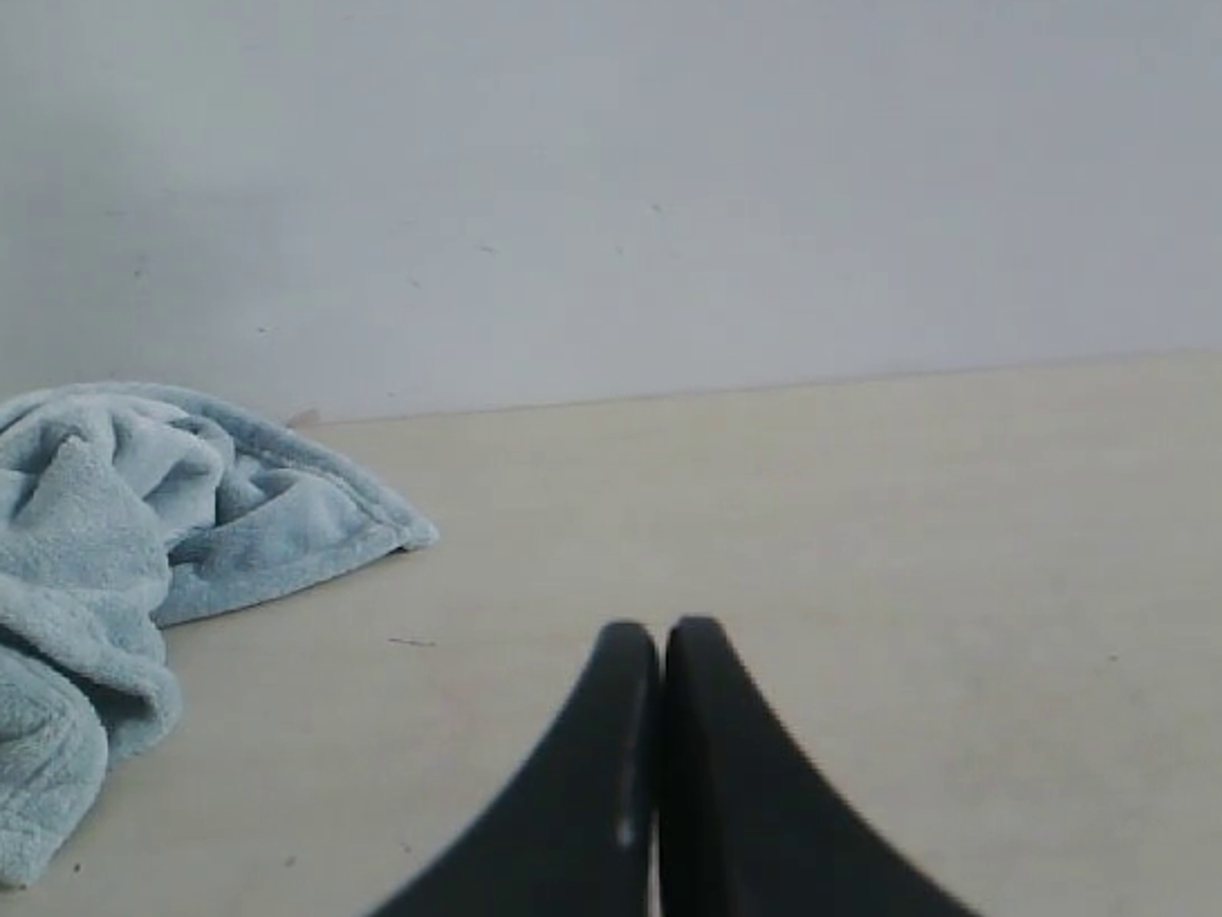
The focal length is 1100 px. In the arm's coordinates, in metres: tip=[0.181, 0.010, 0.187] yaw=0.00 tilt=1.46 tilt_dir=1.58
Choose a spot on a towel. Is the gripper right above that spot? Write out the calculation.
Towel: at (88, 516)
Spot straight below the gripper: below the picture
Error right in the picture ≈ -0.228 m
Error up in the picture ≈ 0.266 m
Picture right, in the arm's axes = (cos(yaw), sin(yaw)) = (cos(0.00), sin(0.00)) = (1.000, 0.000)
Picture up, in the arm's axes = (-sin(yaw), cos(yaw)) = (0.000, 1.000)
Move = error right * picture right + error up * picture up = -0.228 * (1.000, 0.000) + 0.266 * (0.000, 1.000) = (-0.228, 0.266) m
New position = tip + move = (0.181, 0.010) + (-0.228, 0.266) = (-0.047, 0.276) m
Distance to move = sqrt((-0.228)^2 + 0.266^2) = 0.350 m
Lined up (within 0.02 m)? 0.350 >= 0.02, so no
